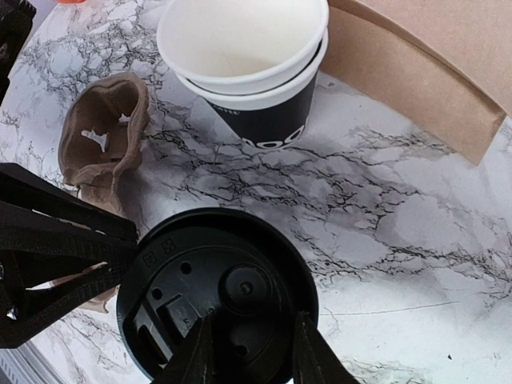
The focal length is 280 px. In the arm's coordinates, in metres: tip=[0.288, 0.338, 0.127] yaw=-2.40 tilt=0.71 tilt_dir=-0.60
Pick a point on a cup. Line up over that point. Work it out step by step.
Cup: at (242, 64)
Spot straight below the gripper: (252, 329)
Gap right in the picture ≈ -0.001 m
Gap up in the picture ≈ 0.110 m
Picture right, in the arm's axes = (cos(yaw), sin(yaw)) = (cos(-2.40), sin(-2.40)) = (-0.737, -0.675)
Picture up, in the arm's axes = (-sin(yaw), cos(yaw)) = (0.675, -0.737)
Move = gap right × picture right + gap up × picture up = -0.001 × (-0.737, -0.675) + 0.110 × (0.675, -0.737) = (0.075, -0.080) m
Target = tip + move = (0.288, 0.338) + (0.075, -0.080) = (0.363, 0.258) m
Length of the move = √(0.075² + (-0.080)²) = 0.110 m
Lined up before moving (within 0.02 m)? 0.110 ≥ 0.02, so no
